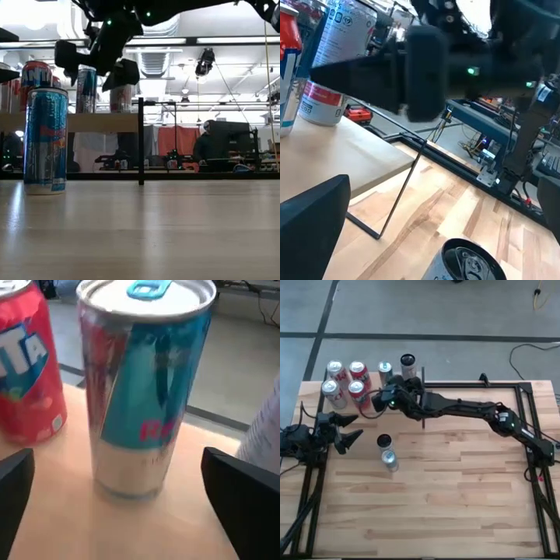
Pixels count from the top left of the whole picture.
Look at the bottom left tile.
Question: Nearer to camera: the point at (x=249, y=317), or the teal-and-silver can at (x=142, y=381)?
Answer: the teal-and-silver can at (x=142, y=381)

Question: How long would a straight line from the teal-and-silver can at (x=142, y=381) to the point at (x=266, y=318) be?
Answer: 310.0 centimeters

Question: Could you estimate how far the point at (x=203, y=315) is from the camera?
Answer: 9.3 centimeters

